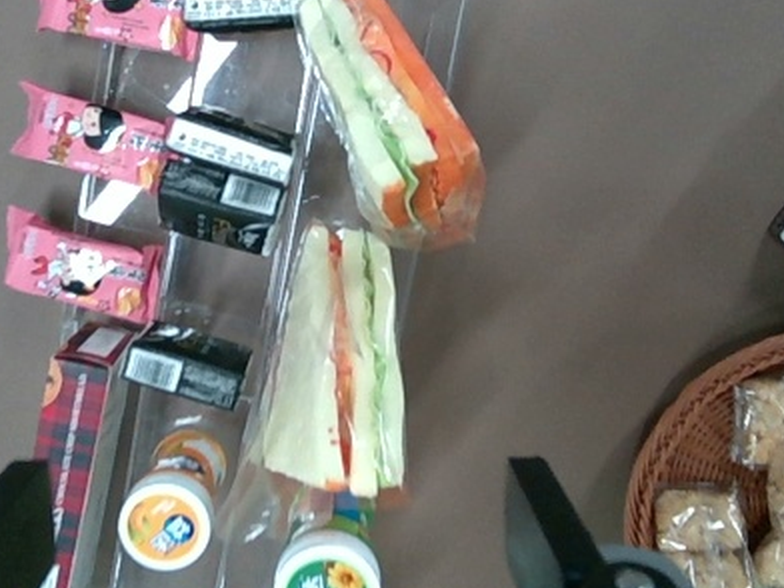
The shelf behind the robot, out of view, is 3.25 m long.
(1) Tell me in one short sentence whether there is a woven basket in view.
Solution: Yes, a brown woven basket is in view at the right.
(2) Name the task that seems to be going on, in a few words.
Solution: Sorting or picking packaged snacks
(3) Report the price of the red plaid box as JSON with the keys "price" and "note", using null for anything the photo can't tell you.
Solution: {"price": null, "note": "The photo doesn't show what the box costs."}
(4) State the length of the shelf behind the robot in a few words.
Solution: 3.25 m long
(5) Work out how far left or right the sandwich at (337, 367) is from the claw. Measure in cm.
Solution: Right: 1.0 centimeters.
